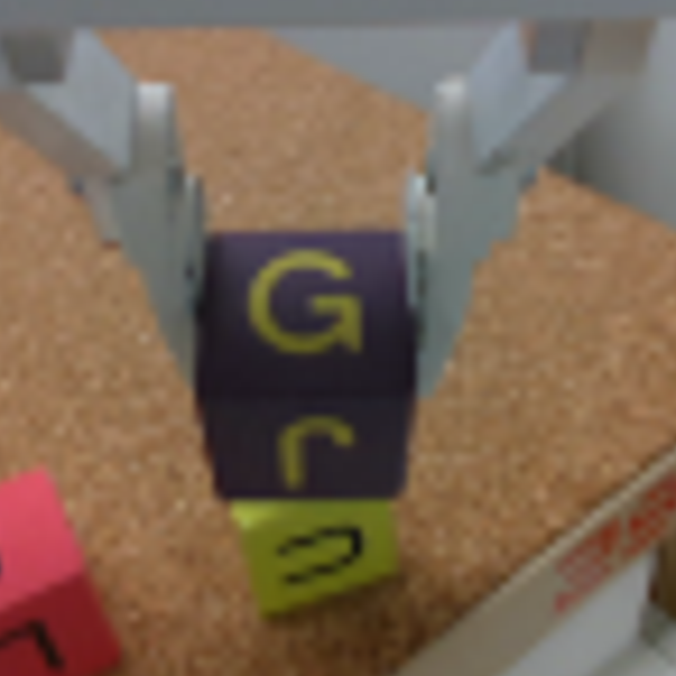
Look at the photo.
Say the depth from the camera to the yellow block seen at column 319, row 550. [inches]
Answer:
Roughly 8.7 in from the viewpoint.
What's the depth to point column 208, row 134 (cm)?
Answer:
41.0 cm.
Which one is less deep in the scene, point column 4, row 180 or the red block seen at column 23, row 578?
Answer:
The red block seen at column 23, row 578, by the look of it.
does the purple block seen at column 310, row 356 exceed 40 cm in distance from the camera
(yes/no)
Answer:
no
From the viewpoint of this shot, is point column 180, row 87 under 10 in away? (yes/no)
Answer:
no
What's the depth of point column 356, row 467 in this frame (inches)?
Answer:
8.4 in.
